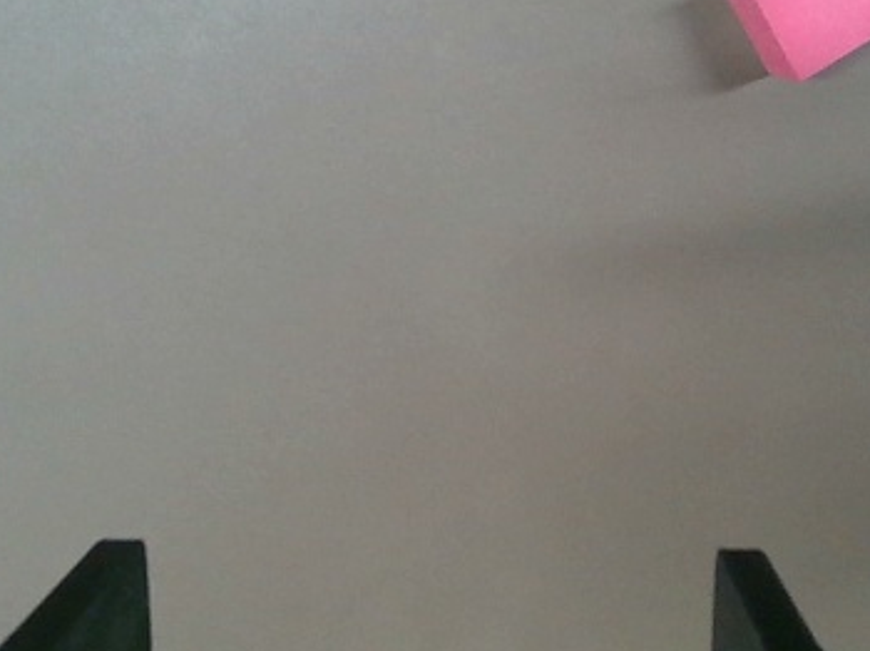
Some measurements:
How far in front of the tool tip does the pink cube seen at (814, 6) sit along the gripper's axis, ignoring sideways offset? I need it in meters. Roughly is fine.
Looking down the gripper's axis, the fingertips are behind the pink cube seen at (814, 6) by 0.36 meters.

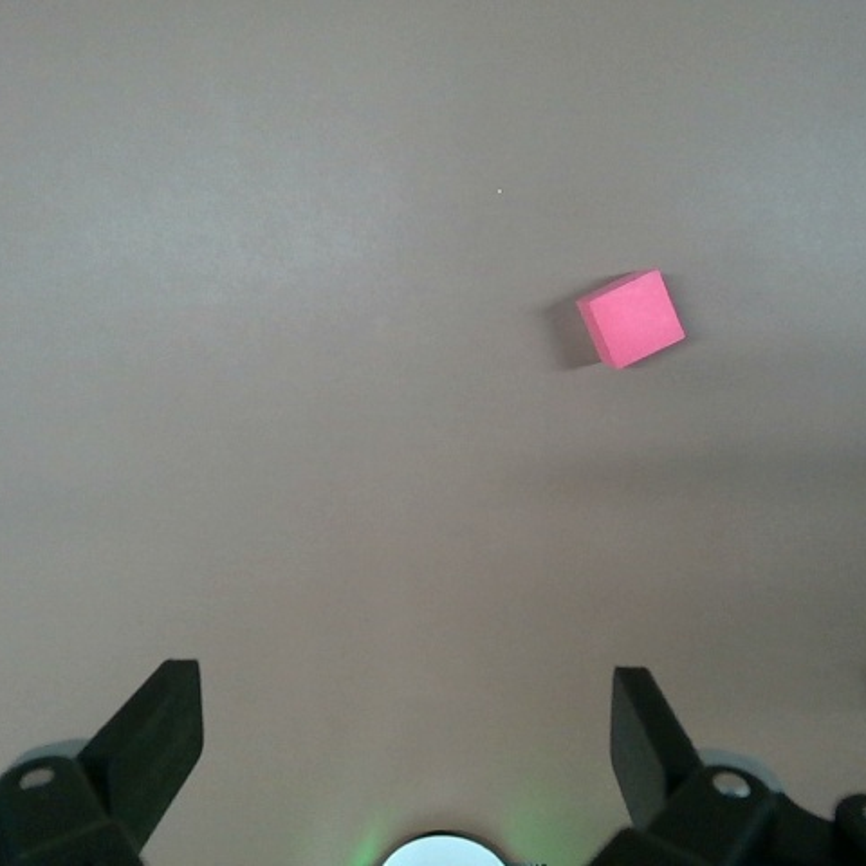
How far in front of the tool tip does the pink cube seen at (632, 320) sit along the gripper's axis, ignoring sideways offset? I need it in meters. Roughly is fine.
Looking down the gripper's axis, the fingertips are behind the pink cube seen at (632, 320) by 0.40 meters.

